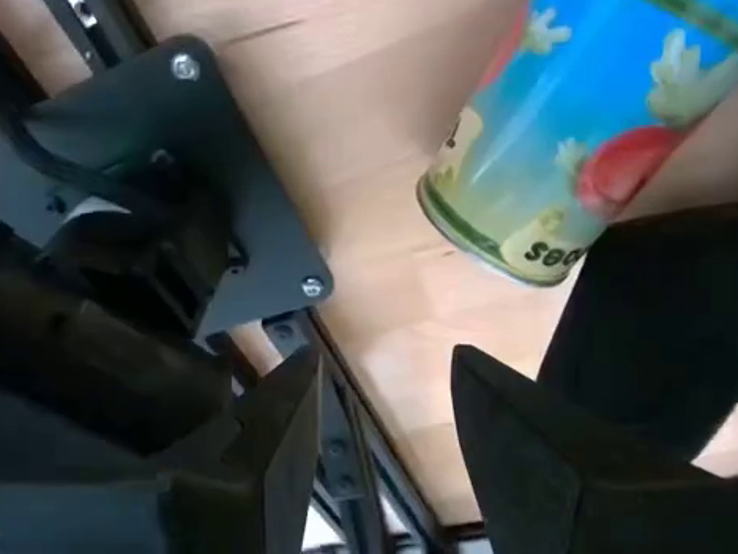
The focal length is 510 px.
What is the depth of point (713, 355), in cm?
16.2
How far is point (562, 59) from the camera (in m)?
0.152
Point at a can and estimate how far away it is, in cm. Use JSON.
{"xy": [622, 57], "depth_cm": 14.5}
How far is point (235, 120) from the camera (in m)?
0.186
